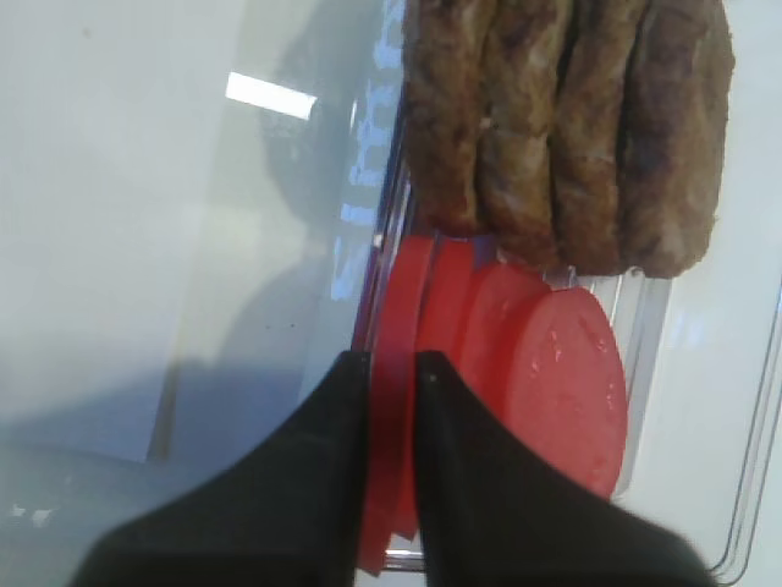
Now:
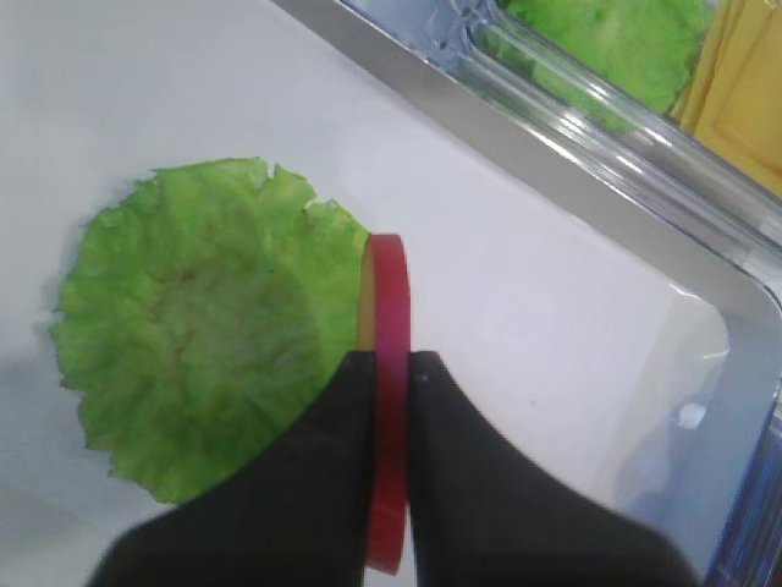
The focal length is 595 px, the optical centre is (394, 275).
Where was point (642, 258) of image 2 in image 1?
out of view
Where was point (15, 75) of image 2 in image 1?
out of view
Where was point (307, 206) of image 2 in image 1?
out of view
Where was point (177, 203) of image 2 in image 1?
out of view
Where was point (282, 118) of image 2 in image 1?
out of view
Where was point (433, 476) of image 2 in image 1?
on the gripper
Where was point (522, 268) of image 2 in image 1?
out of view
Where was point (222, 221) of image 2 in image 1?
out of view
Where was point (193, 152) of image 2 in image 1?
out of view
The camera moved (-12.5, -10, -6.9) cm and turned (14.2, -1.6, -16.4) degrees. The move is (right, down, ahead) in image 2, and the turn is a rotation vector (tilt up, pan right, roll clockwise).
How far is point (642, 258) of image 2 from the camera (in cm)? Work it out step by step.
Match in image 1: out of view, so can't triangulate
Depth ≈ 27.7 cm
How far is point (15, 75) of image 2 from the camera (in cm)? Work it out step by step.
Match in image 1: out of view, so can't triangulate
Depth ≈ 21.6 cm
